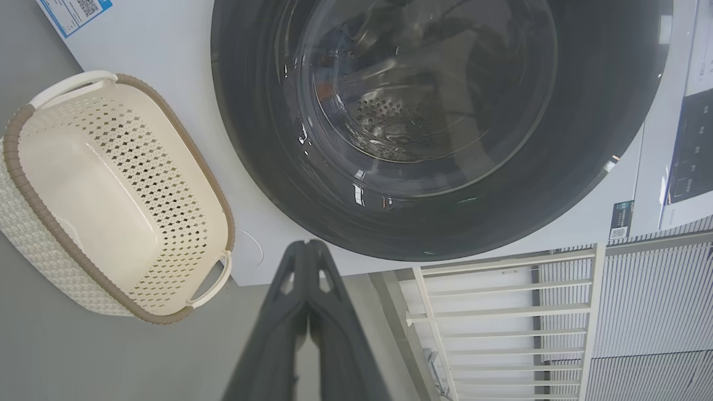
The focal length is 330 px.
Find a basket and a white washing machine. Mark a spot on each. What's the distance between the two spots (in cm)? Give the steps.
Basket: pixel (98, 192), depth ≈ 46.8 cm
White washing machine: pixel (444, 110), depth ≈ 38.5 cm
Gap across the image ≈ 47.9 cm
Depth gap = 46.8 - 38.5 = 8.3 cm
Total distance = sqrt(gap across the image^2 + depth gap^2) = sqrt(47.9^2 + 8.3^2) = 48.6 cm
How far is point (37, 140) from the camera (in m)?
0.40
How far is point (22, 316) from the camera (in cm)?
35.2
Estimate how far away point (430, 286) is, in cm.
170.4
